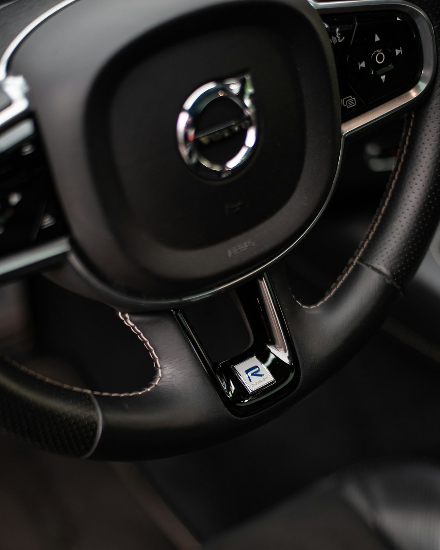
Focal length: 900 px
Depth of the steering wheel button panel near (373,57) from the viewer, in cm?
47.2
